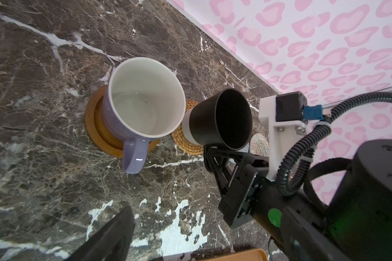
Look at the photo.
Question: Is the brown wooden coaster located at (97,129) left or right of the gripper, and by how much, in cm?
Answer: 14.3 to the left

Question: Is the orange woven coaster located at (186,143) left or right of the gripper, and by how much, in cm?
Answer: 3.4 to the left

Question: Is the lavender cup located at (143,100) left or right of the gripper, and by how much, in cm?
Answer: 9.8 to the left

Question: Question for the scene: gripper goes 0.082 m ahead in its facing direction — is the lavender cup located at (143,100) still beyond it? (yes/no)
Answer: Yes

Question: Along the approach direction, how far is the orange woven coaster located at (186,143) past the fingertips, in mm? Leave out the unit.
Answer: 192

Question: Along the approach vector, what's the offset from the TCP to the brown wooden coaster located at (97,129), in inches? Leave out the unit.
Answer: 5.0

